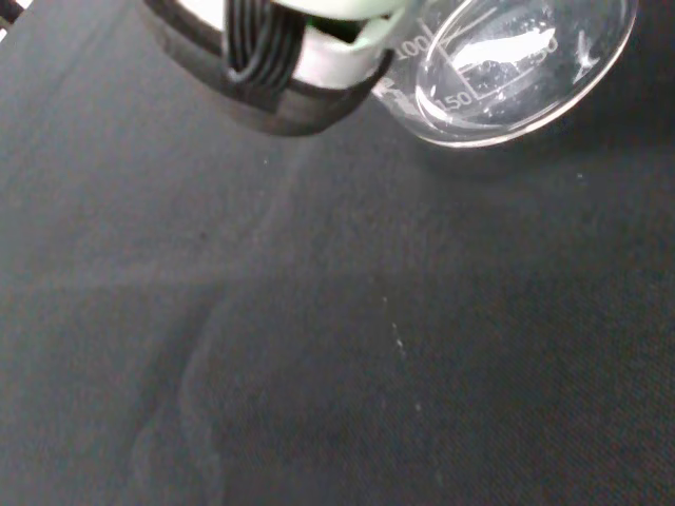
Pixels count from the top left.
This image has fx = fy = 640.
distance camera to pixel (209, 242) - 8.3 in
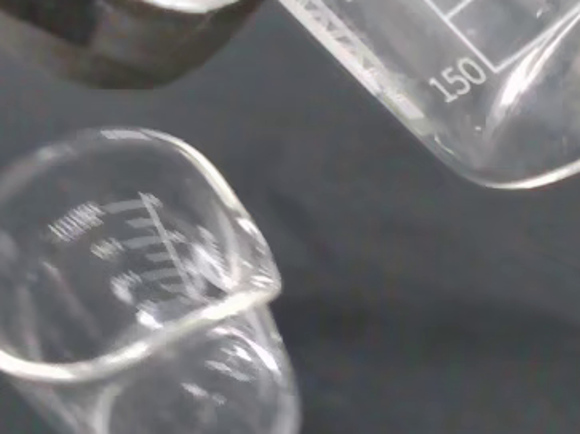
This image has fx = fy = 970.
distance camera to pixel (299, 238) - 13.4 in
